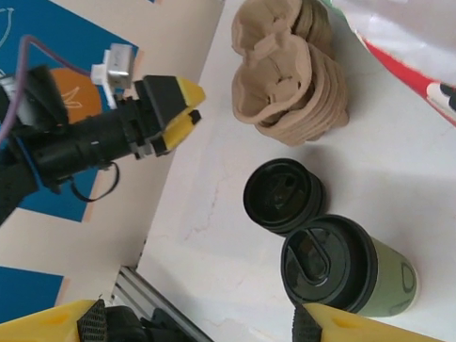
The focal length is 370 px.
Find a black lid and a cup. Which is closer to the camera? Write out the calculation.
Black lid: pixel (329, 255), depth ≈ 29.5 cm
Cup: pixel (283, 196), depth ≈ 45.9 cm
Compare the depths: 29.5 < 45.9
Closer: black lid
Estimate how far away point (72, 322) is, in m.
0.076
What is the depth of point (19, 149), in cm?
38.6
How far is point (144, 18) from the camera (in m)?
0.832
